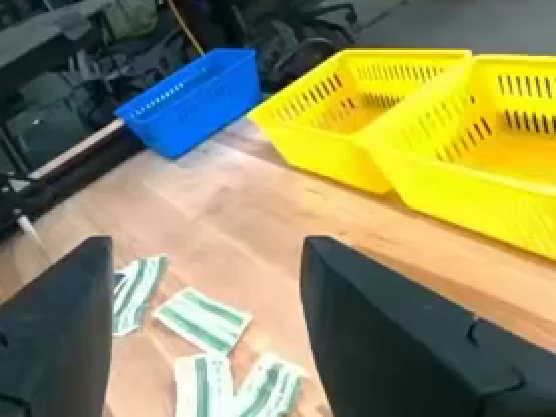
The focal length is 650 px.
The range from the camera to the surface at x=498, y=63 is 43.6 cm.
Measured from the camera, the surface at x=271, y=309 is 41.2 cm away.
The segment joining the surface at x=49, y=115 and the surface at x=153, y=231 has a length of 218.8 cm.
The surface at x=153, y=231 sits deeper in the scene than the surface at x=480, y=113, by 10.4 cm.
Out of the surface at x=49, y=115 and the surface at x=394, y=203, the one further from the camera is the surface at x=49, y=115.
